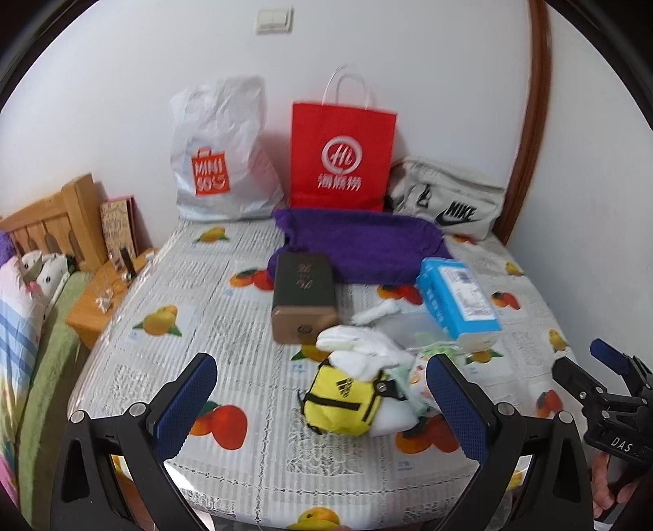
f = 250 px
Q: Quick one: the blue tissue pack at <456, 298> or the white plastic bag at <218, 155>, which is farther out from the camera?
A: The white plastic bag.
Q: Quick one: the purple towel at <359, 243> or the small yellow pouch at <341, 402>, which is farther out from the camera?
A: The purple towel.
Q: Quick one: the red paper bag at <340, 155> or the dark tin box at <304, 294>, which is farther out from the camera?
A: The red paper bag.
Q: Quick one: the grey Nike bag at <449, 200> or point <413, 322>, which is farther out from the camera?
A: The grey Nike bag at <449, 200>.
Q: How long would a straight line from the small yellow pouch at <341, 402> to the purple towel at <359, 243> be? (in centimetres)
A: Around 34.7 centimetres.
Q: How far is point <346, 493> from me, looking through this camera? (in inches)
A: Around 7.2 inches.
